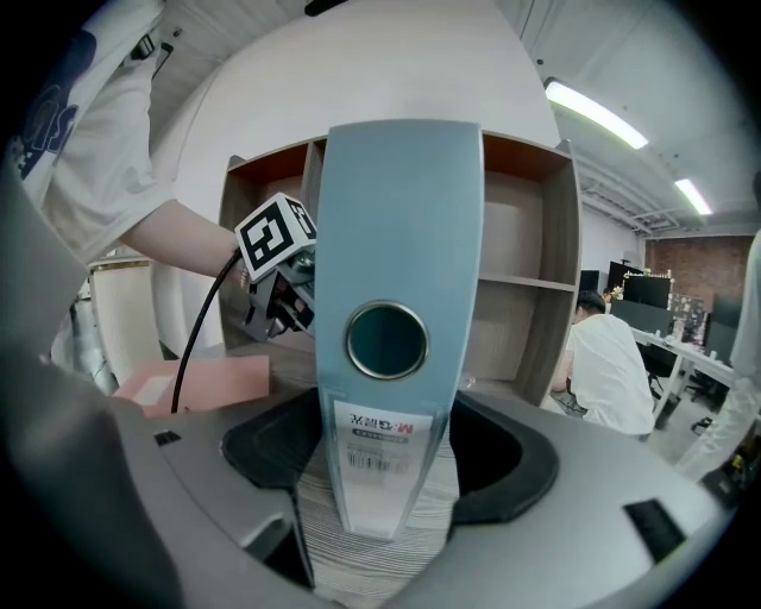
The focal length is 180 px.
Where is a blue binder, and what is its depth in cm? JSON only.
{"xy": [397, 238], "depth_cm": 6.2}
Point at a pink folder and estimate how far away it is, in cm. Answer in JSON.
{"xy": [225, 381], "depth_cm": 26.5}
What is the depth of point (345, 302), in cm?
6.6
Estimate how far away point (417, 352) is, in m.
0.064
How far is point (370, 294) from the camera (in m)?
0.065
